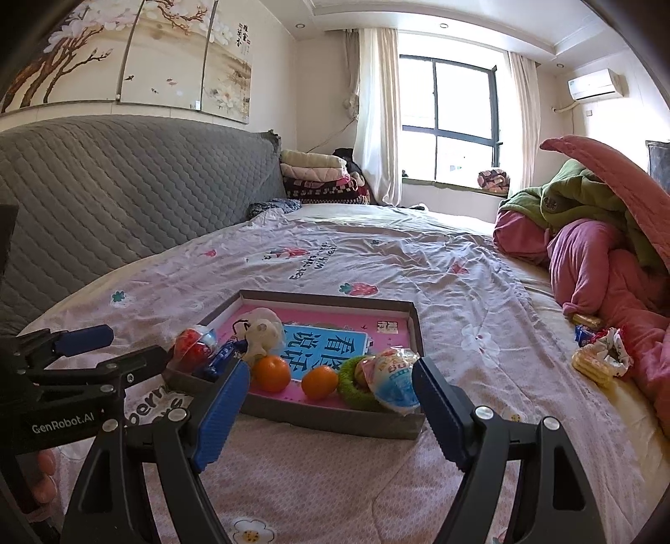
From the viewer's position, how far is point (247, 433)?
208mm

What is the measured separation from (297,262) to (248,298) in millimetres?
202

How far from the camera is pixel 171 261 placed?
0.633 m

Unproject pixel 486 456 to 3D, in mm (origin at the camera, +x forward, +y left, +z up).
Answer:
(51, -43, -45)

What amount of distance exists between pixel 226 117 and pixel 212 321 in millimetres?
1680

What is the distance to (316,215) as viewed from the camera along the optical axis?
4.343 feet

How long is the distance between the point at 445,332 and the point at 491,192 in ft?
9.323

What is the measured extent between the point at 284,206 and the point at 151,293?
1.154m

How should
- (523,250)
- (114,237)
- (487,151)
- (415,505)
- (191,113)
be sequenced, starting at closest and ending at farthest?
1. (415,505)
2. (114,237)
3. (523,250)
4. (191,113)
5. (487,151)

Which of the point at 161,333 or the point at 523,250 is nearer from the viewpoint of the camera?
the point at 161,333

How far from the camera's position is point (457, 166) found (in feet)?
9.538

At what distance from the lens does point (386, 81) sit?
201.1 centimetres

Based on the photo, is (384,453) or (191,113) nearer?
(384,453)

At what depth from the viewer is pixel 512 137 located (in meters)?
2.093

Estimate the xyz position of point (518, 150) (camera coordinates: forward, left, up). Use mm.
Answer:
(2015, -2108, 1616)

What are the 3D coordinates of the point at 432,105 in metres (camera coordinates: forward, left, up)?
(2.625, -1.367, 2.567)

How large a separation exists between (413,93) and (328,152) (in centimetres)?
165.2

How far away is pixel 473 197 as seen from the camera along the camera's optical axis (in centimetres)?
248.1

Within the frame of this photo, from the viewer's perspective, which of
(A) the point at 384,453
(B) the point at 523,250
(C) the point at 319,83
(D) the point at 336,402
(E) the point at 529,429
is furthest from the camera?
(C) the point at 319,83

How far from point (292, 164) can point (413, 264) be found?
160.0 cm

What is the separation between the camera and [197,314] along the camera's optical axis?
40.5 centimetres

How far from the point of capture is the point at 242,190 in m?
1.324

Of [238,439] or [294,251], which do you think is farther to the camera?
[294,251]
